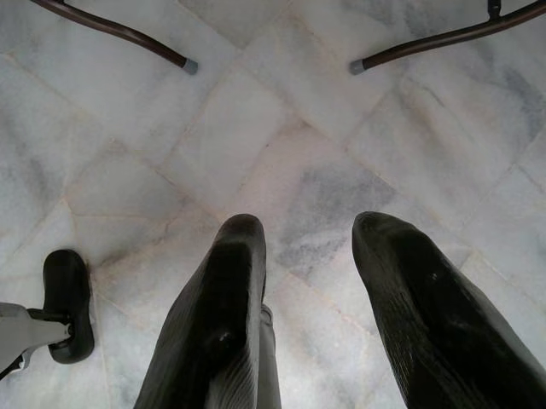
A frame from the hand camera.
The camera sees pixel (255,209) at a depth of 25.5 in.
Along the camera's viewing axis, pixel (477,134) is 26.8 in out.
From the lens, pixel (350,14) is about 27.6 in away.
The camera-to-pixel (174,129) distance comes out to 25.9 in.
